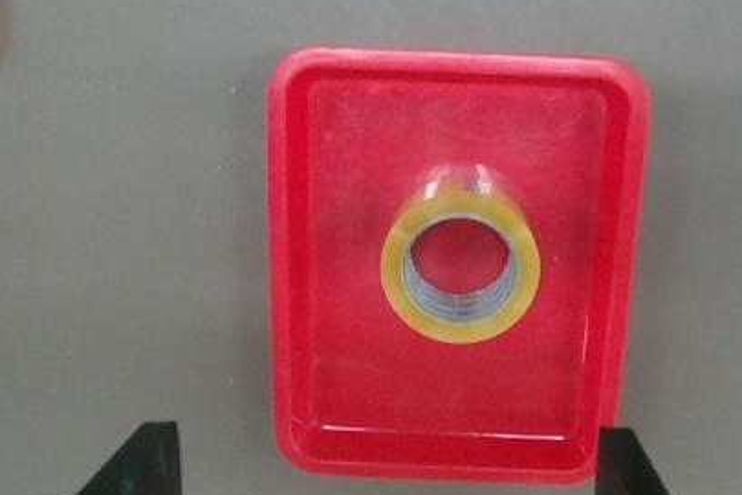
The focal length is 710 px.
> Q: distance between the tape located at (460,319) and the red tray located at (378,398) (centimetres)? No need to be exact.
12 cm
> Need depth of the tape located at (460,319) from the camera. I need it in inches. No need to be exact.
20 in
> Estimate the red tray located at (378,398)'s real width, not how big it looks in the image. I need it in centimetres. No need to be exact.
26 cm
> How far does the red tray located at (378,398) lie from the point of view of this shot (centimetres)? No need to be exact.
57 cm
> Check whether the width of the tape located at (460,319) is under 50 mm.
no
